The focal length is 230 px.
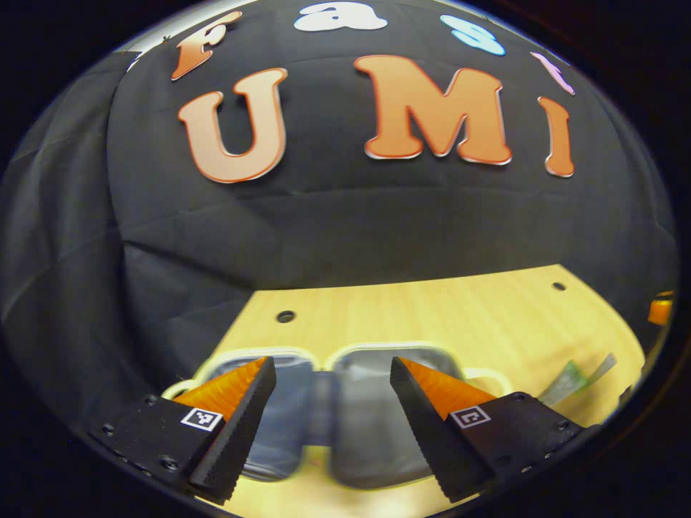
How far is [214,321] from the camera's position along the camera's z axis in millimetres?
710

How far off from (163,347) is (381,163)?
1.009 m

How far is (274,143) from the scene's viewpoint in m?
0.466

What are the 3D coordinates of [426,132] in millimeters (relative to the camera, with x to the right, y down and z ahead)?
(194, -334, 440)

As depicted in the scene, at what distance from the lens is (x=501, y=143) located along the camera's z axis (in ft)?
1.394

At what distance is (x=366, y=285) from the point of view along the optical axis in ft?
2.290

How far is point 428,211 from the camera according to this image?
56.4cm

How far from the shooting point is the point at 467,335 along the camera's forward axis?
44.7cm

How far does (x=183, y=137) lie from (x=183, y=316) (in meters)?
0.675

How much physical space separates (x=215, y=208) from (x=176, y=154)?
0.770 ft

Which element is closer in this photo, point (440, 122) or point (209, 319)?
point (440, 122)

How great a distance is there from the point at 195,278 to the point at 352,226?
0.561 m

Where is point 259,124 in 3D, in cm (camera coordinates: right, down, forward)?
(-19.8, -36.6, 43.4)

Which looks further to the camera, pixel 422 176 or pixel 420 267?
pixel 420 267

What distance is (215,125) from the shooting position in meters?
0.428

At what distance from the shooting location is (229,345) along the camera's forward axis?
0.468 m

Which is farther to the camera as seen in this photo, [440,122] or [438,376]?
[440,122]
